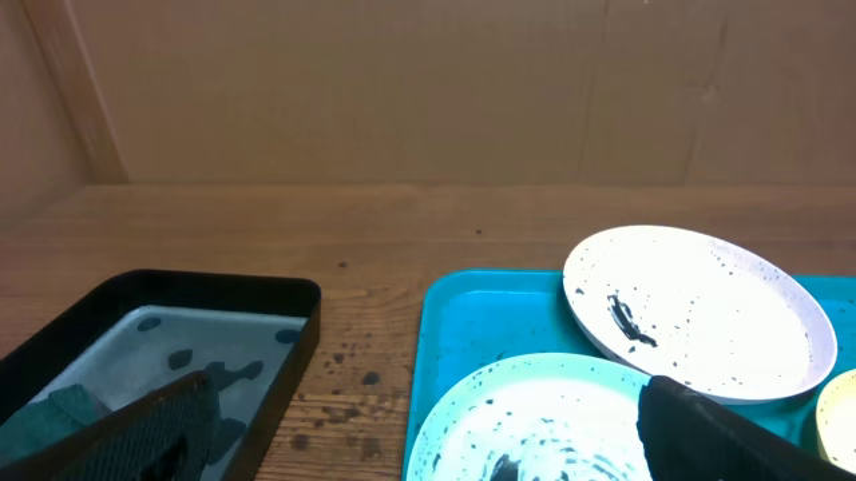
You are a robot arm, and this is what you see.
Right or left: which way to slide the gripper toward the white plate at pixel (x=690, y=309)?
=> right
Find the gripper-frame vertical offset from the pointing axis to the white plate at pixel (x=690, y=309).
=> down by 12.9 cm
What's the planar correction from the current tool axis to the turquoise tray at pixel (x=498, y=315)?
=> right by 5.8 cm / down by 14.5 cm
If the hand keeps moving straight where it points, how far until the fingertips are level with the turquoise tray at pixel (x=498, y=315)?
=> 23.1 cm
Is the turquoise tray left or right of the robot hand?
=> right
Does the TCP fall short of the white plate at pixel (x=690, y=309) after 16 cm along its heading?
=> yep
